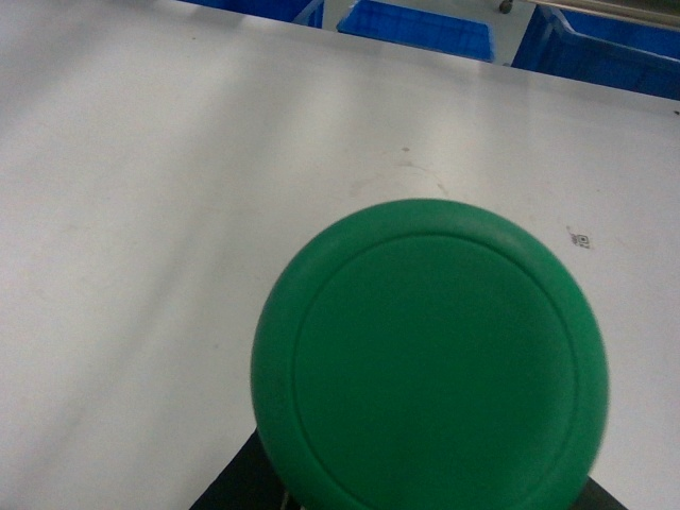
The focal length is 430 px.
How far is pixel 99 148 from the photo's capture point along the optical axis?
1.105 ft

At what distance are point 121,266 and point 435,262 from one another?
26.2 cm

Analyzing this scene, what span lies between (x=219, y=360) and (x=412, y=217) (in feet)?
0.670

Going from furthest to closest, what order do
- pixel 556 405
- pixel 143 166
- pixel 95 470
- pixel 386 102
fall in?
pixel 386 102, pixel 143 166, pixel 95 470, pixel 556 405

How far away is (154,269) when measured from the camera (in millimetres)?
277

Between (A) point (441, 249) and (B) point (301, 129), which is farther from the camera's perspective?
(B) point (301, 129)

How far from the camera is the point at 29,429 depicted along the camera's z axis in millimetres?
216

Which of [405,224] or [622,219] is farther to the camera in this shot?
[622,219]

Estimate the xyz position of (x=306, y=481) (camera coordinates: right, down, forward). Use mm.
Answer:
(-6, 32, 63)

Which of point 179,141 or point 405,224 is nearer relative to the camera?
point 405,224

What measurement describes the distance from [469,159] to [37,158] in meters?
0.344

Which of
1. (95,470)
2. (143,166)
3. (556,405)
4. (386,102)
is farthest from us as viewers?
(386,102)

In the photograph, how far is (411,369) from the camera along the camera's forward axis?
0.066 metres

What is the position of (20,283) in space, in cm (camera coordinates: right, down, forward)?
(-19.9, 1.2, 26.1)

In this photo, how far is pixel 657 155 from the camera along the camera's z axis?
0.402m

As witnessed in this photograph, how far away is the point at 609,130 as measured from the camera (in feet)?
1.368

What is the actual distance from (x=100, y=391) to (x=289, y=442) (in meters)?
0.210

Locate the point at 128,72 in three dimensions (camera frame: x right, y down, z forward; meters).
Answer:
(-0.204, -0.179, 0.397)

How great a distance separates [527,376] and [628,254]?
0.324m

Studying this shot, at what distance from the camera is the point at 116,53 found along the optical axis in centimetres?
41.4

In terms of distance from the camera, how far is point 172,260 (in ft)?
0.925

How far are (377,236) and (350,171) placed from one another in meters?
0.288

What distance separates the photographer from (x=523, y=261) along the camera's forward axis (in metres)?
0.068
